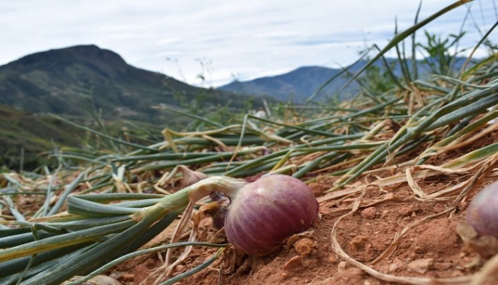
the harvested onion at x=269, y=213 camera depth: 57.3 cm
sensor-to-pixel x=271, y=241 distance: 58.3 cm
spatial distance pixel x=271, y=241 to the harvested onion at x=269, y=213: 2.4 cm
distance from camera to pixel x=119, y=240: 62.0 cm
